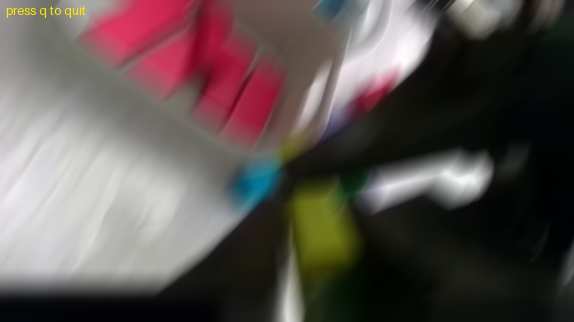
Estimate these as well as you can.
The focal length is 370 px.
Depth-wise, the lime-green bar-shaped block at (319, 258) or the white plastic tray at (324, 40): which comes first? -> lime-green bar-shaped block
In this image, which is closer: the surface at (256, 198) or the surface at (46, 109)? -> surface at (46, 109)
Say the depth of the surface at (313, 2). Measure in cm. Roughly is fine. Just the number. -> 29
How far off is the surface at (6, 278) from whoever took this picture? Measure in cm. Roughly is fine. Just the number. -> 19
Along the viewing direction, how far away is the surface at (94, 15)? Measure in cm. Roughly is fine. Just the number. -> 26
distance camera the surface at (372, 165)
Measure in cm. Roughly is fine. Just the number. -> 11
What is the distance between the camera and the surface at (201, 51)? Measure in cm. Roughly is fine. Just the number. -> 28
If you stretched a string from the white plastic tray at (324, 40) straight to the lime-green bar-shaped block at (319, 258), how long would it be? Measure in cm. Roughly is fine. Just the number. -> 27
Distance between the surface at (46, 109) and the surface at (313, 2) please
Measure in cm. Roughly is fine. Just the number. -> 21
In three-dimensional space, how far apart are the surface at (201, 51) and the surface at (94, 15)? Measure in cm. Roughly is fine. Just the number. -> 8
